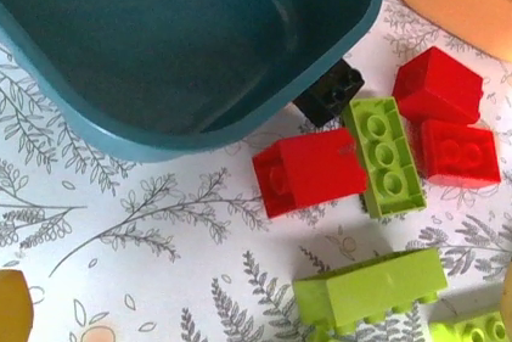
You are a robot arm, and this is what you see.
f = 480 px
[INFO] the teal tub at x=228, y=6 L-R distance from jaws: left: 0.02m
[INFO] end effector advance needed to reach the teal tub at x=228, y=6: 0.19m
